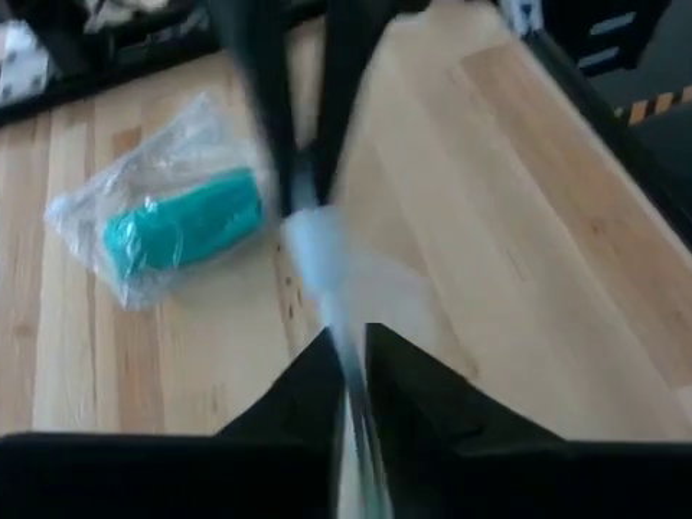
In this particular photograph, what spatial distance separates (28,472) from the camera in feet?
0.104

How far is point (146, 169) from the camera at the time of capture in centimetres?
36.8

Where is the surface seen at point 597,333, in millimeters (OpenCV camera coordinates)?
(136, 40, 264)

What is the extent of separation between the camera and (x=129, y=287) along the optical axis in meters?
0.291

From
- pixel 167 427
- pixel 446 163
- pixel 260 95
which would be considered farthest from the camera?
pixel 446 163

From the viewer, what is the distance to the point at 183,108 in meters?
0.399

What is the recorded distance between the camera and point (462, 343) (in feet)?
0.885

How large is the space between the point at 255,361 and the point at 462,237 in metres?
0.150

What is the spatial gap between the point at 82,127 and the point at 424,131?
0.303 metres

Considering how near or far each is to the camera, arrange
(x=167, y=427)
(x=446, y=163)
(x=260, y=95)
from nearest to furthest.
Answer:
(x=260, y=95)
(x=167, y=427)
(x=446, y=163)

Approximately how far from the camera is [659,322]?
264mm

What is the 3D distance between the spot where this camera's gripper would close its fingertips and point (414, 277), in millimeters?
189

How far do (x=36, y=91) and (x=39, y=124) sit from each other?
0.030 m

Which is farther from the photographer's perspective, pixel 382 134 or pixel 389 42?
pixel 389 42

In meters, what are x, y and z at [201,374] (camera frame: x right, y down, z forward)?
(-0.089, 0.070, 0.278)

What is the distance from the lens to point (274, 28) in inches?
3.62

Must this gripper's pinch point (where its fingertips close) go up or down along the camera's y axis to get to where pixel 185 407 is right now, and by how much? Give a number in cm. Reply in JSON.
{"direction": "down", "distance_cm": 6.8}

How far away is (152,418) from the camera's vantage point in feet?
0.879

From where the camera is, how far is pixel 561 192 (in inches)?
12.23

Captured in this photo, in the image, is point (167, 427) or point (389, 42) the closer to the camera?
point (167, 427)

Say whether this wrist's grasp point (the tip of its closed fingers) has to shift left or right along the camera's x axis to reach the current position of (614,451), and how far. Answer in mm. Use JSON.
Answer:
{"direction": "right", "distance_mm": 19}

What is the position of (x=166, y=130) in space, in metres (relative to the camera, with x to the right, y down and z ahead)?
(-0.154, -0.110, 0.387)

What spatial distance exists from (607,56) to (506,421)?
62.3cm

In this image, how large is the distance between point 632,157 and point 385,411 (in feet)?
0.995

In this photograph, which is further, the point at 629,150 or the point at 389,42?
the point at 389,42

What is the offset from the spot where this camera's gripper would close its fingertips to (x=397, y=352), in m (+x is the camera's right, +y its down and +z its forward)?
(0.009, -0.003, -0.022)
